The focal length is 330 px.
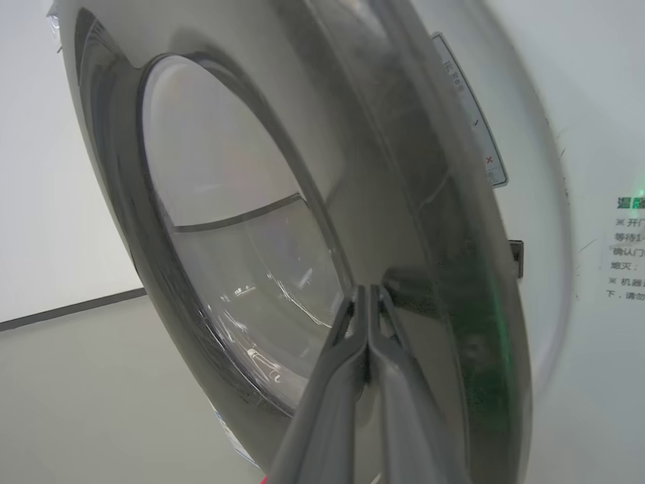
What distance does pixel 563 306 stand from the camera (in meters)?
0.178

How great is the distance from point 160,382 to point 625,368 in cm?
104.5

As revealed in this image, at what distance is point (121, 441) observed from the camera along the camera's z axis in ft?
2.467

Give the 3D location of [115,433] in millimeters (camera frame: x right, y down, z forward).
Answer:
(-485, 448, 776)

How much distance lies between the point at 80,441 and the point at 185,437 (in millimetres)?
230

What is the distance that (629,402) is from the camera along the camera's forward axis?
0.157 m

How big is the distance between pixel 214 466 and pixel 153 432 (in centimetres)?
21.1

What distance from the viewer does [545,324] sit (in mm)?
188

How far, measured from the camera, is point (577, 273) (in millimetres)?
168

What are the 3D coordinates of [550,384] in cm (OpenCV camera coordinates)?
(14.5, 9.0, 18.8)

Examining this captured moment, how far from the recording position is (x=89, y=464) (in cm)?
72.6

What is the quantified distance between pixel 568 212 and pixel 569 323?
0.069 meters

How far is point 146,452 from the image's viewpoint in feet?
2.370

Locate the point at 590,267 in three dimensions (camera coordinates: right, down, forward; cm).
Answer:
(14.2, 1.3, 15.9)

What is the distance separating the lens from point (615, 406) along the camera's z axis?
0.163 m

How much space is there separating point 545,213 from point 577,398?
11.6 cm

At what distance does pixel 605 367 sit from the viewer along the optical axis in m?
0.161

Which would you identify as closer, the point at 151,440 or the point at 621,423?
the point at 621,423

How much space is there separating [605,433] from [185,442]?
2.670ft
